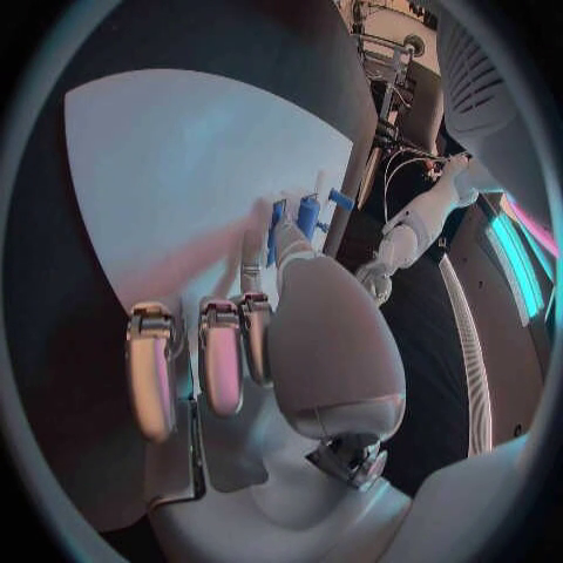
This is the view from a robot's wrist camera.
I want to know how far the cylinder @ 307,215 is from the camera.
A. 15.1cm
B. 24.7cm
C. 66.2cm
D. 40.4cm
A. 15.1cm
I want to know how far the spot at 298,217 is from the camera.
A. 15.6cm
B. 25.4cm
A. 15.6cm
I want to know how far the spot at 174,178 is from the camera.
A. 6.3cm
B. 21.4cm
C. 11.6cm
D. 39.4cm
A. 6.3cm
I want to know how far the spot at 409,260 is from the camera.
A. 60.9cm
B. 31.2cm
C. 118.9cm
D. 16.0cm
B. 31.2cm
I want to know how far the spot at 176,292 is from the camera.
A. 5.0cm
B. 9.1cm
B. 9.1cm
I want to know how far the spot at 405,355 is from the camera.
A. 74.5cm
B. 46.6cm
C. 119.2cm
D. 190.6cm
A. 74.5cm
